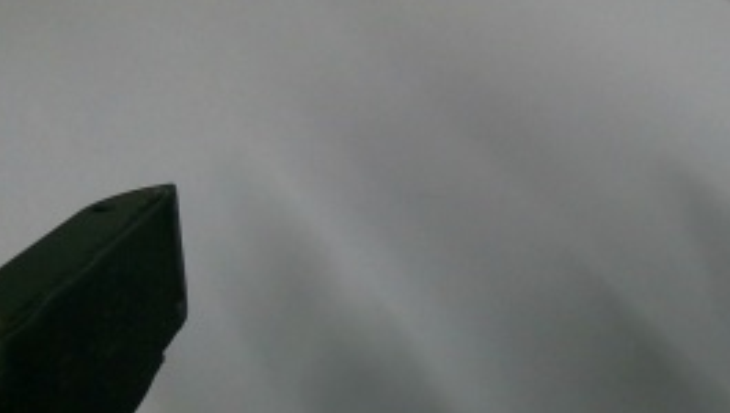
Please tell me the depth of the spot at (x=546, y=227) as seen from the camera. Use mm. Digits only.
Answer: 130
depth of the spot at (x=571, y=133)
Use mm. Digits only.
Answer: 137
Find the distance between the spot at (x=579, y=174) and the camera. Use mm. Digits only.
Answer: 133
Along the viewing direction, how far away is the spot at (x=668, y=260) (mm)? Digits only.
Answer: 123
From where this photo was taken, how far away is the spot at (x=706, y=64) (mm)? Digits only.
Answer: 139
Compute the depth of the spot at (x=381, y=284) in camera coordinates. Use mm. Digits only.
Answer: 130
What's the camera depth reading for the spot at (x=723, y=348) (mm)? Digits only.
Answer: 115
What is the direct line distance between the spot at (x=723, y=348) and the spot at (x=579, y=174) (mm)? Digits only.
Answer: 45
